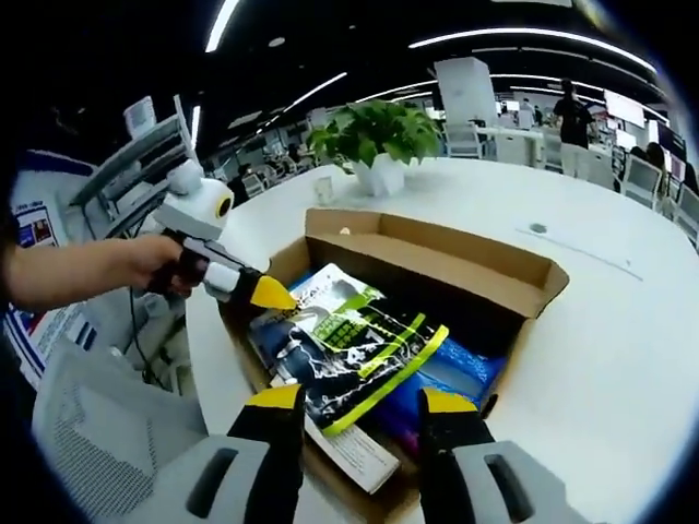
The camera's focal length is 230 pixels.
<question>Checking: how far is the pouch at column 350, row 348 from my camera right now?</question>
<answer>16.9 centimeters</answer>
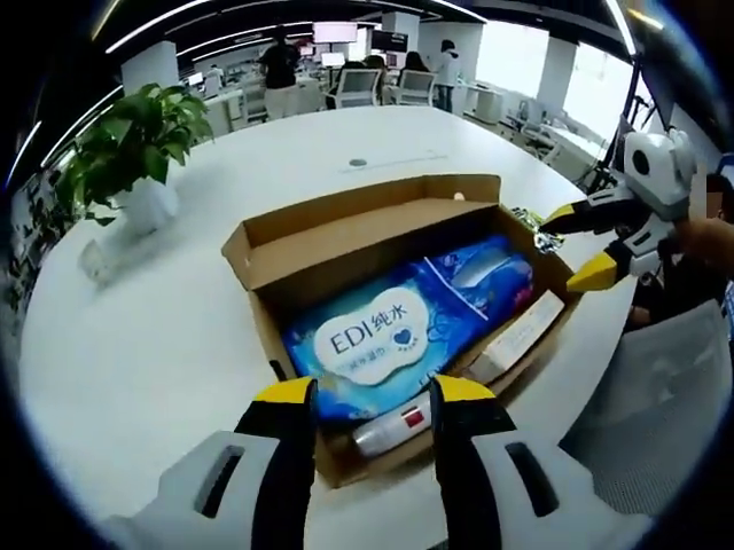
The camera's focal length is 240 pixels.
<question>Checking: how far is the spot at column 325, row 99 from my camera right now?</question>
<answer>227.7 centimeters</answer>
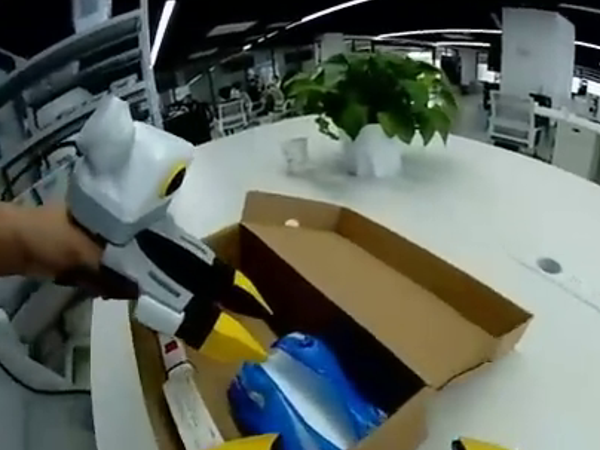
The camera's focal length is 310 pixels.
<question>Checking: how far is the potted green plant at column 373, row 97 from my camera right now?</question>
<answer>58.0 centimeters</answer>
